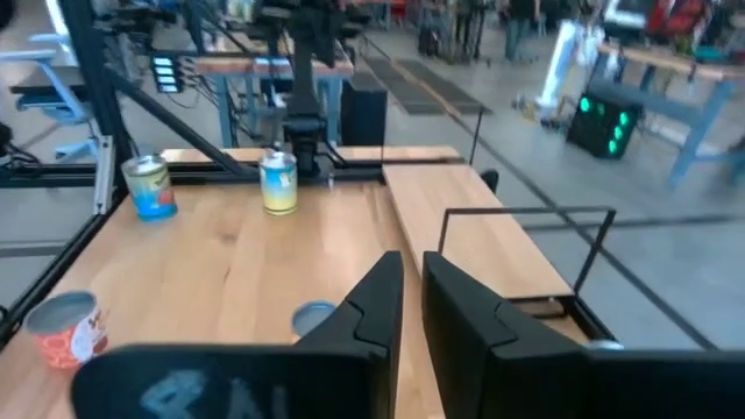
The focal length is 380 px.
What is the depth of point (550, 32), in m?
5.293
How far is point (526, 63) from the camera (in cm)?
569.6
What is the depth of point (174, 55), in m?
1.869
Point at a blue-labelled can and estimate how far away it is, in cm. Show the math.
Pixel: (146, 169)
Edges: (141, 157), (157, 219)
Size in the image = √((157 − 141)² + (219 − 157)²) = 64 px
True size ≈ 11.0 cm
Distance = focal length × true size / size in the image = 380 × 11.0 / 64 = 65.3 cm
